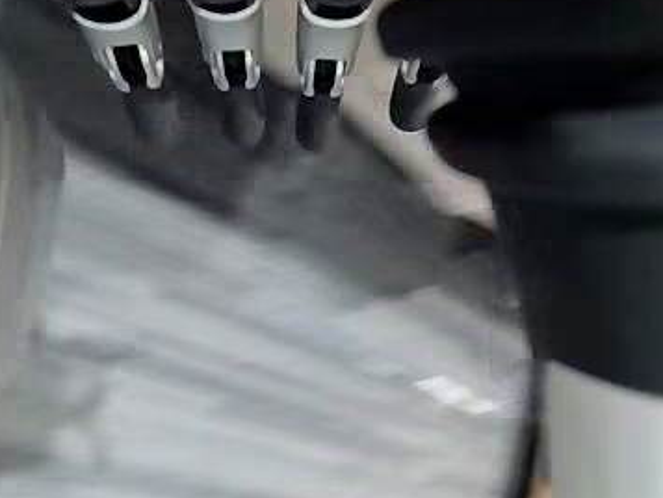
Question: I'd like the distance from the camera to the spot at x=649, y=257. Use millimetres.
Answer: 59 mm

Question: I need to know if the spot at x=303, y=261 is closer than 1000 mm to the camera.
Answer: Yes

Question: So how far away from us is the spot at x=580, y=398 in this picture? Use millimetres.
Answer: 70 mm

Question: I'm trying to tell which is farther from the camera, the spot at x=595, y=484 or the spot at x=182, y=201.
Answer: The spot at x=182, y=201

